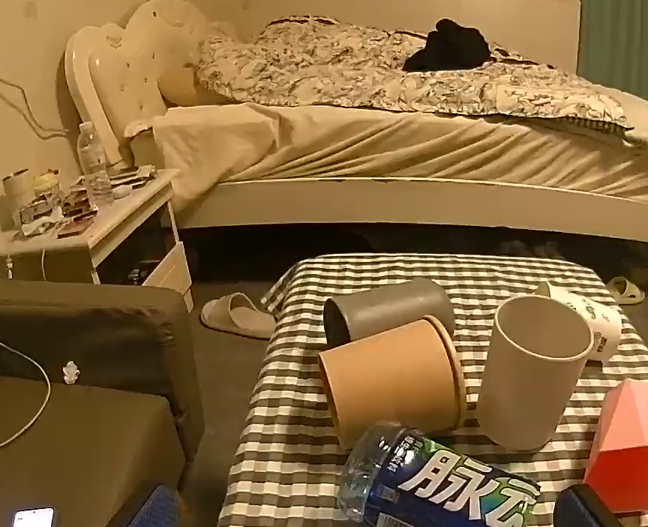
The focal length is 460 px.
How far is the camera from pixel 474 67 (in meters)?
1.713

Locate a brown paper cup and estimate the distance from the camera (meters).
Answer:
(393, 378), 0.293 meters

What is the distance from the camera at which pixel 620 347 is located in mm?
405

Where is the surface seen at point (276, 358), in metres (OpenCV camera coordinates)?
(-0.045, 0.087, 0.420)

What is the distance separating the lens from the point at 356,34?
1.790 m

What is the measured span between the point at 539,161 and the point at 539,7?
1722 mm

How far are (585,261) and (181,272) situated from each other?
4.618ft

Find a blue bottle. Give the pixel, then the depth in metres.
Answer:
(442,507), 0.211 metres

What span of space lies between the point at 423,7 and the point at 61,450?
8.801ft

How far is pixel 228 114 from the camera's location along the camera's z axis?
1.348m

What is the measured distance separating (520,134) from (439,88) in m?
0.273

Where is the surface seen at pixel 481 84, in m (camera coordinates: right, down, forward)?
(0.452, -0.556, 1.261)

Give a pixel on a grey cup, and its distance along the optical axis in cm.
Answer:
(389, 311), 37.3 cm

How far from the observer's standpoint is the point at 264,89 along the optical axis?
1453 millimetres

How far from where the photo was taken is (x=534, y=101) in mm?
1180

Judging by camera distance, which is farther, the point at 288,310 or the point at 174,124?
the point at 174,124

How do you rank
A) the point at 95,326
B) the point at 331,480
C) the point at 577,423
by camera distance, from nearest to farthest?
the point at 331,480 → the point at 577,423 → the point at 95,326

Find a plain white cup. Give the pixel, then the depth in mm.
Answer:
(535, 371), 263 mm

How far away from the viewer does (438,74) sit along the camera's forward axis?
142.9 cm

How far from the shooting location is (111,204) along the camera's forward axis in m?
1.037

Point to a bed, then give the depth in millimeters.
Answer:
(419, 142), 1262 millimeters

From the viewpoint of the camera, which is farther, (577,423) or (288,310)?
(288,310)
